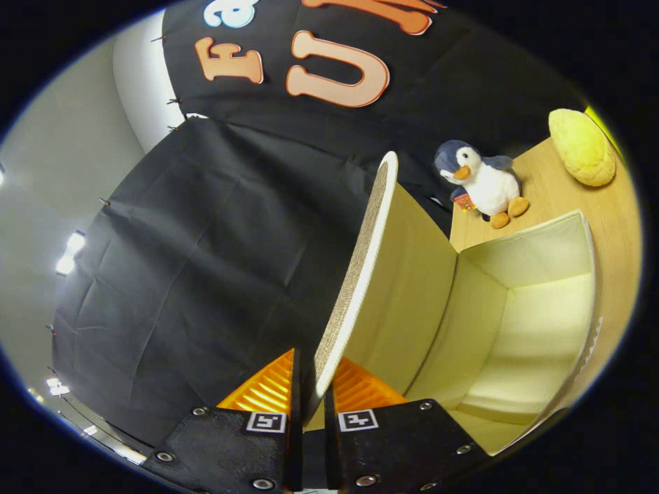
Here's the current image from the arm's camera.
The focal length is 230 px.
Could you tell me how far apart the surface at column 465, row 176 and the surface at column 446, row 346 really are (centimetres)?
approx. 35.3 cm
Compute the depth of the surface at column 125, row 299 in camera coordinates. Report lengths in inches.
approx. 24.6 in
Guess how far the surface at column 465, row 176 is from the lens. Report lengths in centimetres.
approx. 37.6 cm
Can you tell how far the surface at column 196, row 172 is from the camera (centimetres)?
approx. 87.2 cm
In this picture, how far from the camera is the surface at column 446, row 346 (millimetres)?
approx. 219 mm
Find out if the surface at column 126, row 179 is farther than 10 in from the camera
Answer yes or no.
yes
